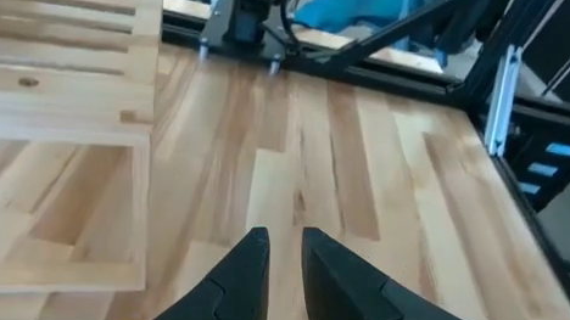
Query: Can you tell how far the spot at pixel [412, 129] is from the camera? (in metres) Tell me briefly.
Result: The distance from the camera to the spot at pixel [412, 129] is 0.567 m.
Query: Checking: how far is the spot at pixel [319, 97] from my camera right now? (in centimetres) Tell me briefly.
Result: The spot at pixel [319, 97] lies at roughly 57.5 cm from the camera.
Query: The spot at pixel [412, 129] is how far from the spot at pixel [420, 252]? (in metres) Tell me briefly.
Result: The distance from the spot at pixel [420, 252] to the spot at pixel [412, 129] is 0.226 m.
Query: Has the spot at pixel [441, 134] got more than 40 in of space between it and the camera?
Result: No.
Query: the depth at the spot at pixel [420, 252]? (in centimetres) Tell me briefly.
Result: From where the picture was taken, the spot at pixel [420, 252] is about 38.9 cm away.
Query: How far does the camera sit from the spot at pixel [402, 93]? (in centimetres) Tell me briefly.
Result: The camera sees the spot at pixel [402, 93] at a depth of 63.7 cm.
